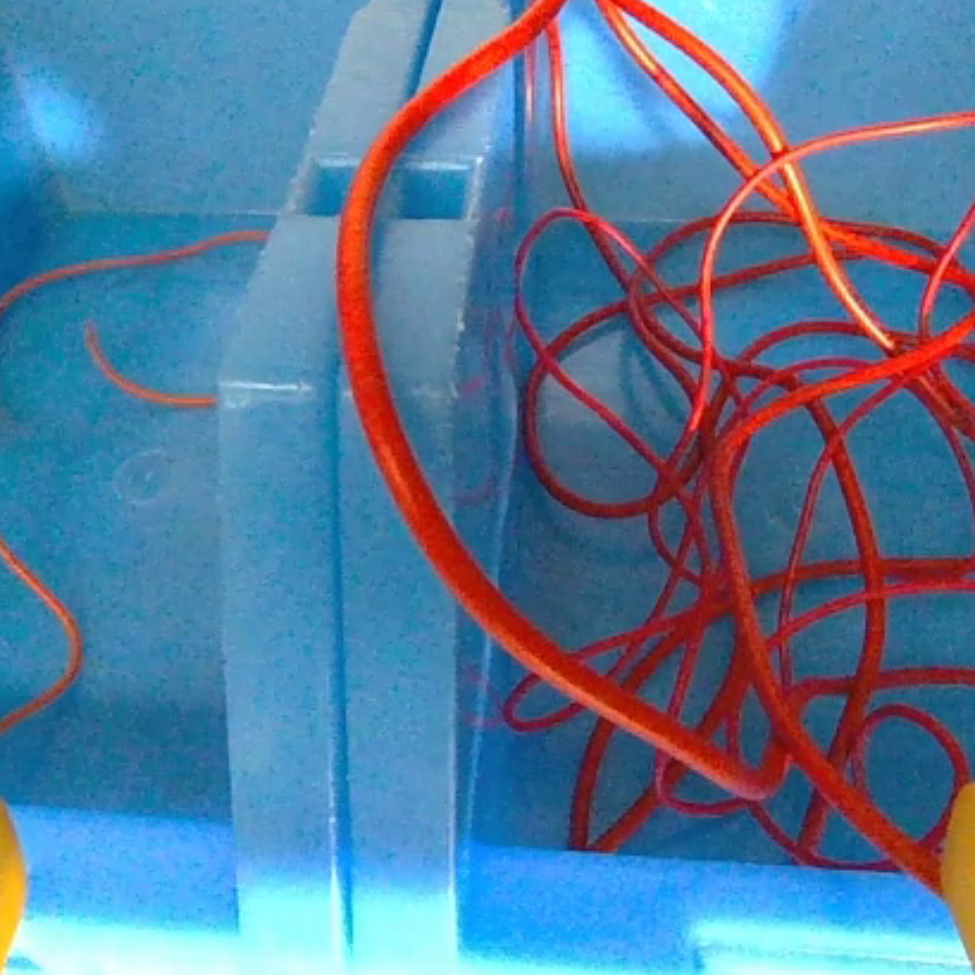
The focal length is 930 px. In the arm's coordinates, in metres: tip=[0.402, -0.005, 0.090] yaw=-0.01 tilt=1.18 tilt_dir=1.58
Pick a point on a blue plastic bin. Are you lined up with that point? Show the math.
Blue plastic bin: at (270, 804)
Where the gripper would land if lowered vertically: (487, 885)
Offset right in the image: about -0.023 m
Offset up in the image: about 0.005 m
Image right, in the arm's axes = (cos(yaw), sin(yaw)) = (cos(-0.01), sin(-0.01)) = (1.000, -0.010)
Image up, in the arm's axes = (-sin(yaw), cos(yaw)) = (0.010, 1.000)
Move = offset right * image right + offset up * image up = -0.023 * (1.000, -0.010) + 0.005 * (0.010, 1.000) = (-0.023, 0.005) m
New position = tip + move = (0.402, -0.005) + (-0.023, 0.005) = (0.379, 0.000) m
Length of the move = sqrt((-0.023)^2 + 0.005^2) = 0.024 m
Lined up (within 0.02 m)? 0.024 >= 0.02, so no
